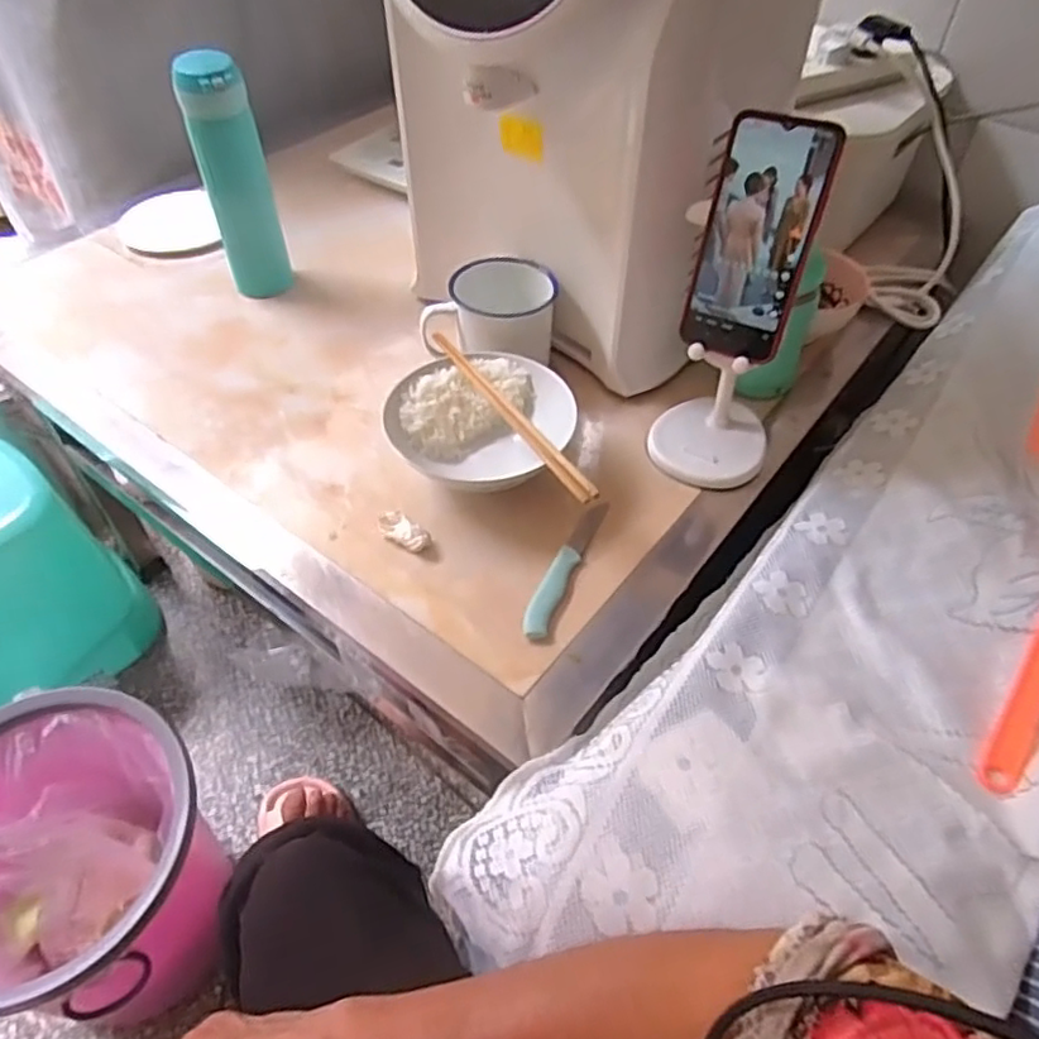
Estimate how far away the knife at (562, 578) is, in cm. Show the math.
Opposite edges: (597, 500), (530, 642)
Actual size across the line of sight ≈ 12.0 cm
Apparent size = √((597 − 530)² + (642 − 500)²) = 157 px
Focal length ≈ 740 px
Depth = focal length × actual size / apparent size = 740 × 12.0 / 157 = 56.6 cm
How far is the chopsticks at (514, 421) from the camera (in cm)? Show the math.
Opposite edges: (433, 338), (593, 501)
Actual size across the line of sight ≈ 18.3 cm
Apparent size = √((593 − 433)² + (501 − 338)²) = 228 px
Depth = focal length × actual size / apparent size = 740 × 18.3 / 228 = 59.4 cm
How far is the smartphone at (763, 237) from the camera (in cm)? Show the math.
Opposite edges: (792, 115), (727, 357)
Actual size across the line of sight ≈ 17.9 cm
Apparent size = √((792 − 727)² + (357 − 115)²) = 251 px
Depth = focal length × actual size / apparent size = 740 × 17.9 / 251 = 52.8 cm
